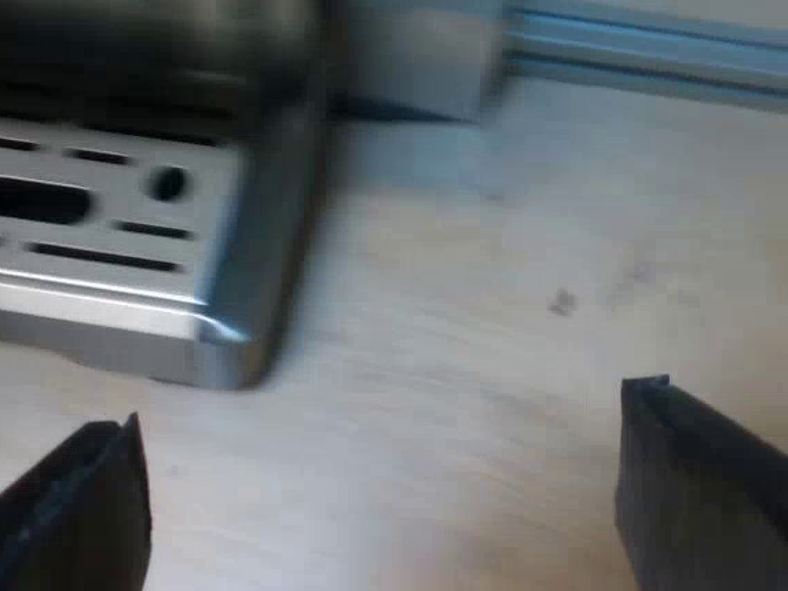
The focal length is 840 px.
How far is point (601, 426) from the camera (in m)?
0.380
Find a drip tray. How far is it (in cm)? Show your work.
Pixel: (74, 241)
Endpoints: (81, 360), (104, 132)
Size in the image = sqrt((104 - 81)**2 + (360 - 132)**2) = 229 px
True size ~ 10.5 cm
Depth = focal length * true size / size in the image = 840 * 10.5 / 229 = 38.5 cm
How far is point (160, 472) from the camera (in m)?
0.376
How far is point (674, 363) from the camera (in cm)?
39.1
